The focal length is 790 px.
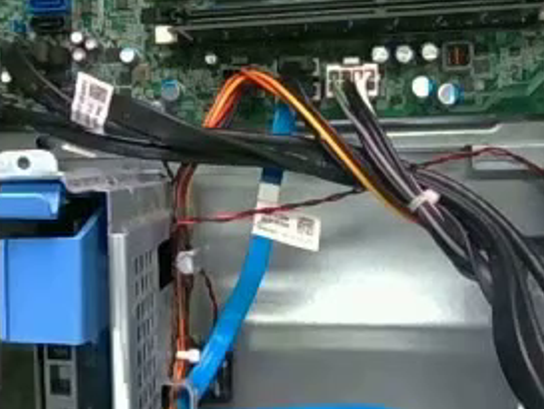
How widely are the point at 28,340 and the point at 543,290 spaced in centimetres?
15.1

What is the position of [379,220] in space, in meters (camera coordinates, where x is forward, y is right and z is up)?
(0.343, 0.043, -0.006)

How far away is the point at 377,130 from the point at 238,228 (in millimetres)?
89

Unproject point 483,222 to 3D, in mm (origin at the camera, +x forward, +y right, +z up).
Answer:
(263, 64, -5)

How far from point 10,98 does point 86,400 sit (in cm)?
13.4

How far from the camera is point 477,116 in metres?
0.324

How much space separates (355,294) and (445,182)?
0.281 feet

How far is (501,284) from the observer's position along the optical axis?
24.6 cm

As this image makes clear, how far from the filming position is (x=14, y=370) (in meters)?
0.196

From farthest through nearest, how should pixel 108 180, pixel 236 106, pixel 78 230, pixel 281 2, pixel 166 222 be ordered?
pixel 281 2 → pixel 236 106 → pixel 166 222 → pixel 108 180 → pixel 78 230

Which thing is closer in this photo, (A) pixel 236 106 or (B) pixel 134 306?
(B) pixel 134 306

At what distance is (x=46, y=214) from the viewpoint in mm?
184

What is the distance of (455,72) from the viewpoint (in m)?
0.317

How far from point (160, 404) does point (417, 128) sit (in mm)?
149

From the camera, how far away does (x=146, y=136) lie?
26.3 cm

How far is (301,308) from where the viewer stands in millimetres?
347

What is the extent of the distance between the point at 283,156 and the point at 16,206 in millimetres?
110

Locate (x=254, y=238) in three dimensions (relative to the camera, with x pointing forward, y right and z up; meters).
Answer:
(0.278, -0.007, -0.012)

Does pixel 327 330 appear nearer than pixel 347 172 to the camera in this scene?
No

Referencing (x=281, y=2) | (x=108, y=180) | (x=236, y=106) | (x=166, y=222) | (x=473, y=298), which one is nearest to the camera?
(x=108, y=180)

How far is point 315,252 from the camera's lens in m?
0.345

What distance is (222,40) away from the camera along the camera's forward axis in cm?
32.1

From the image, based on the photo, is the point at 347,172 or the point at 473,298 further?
the point at 473,298
